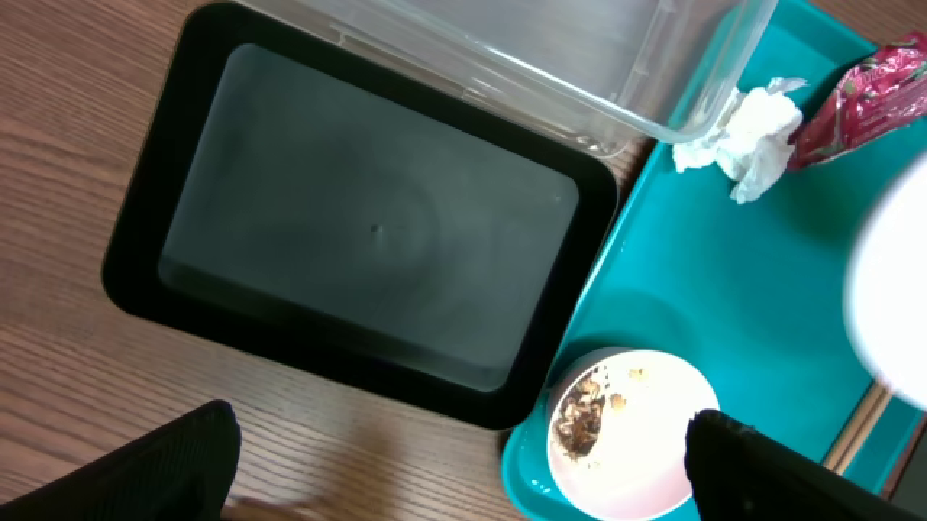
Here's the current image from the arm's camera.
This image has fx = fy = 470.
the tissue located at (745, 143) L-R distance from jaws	7.4 inches right
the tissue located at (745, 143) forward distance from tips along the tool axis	9.7 inches
